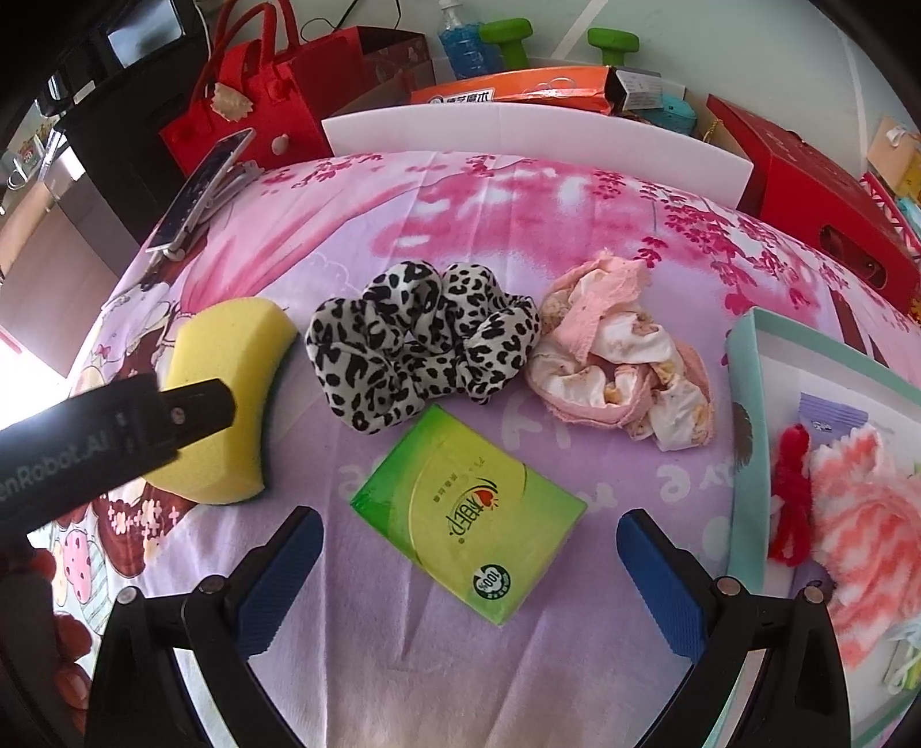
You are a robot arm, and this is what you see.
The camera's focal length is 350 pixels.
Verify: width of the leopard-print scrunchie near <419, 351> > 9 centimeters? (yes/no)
no
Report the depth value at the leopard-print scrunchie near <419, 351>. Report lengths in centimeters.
Approximately 14.0 centimeters.
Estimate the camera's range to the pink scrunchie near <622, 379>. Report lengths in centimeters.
It's about 11.7 centimeters away.
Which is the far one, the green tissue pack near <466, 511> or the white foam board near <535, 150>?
the white foam board
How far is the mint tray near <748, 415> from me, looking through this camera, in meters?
Close to 0.112 meters.
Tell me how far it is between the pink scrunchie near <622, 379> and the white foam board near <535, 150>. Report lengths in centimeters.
They're about 24.3 centimeters apart.
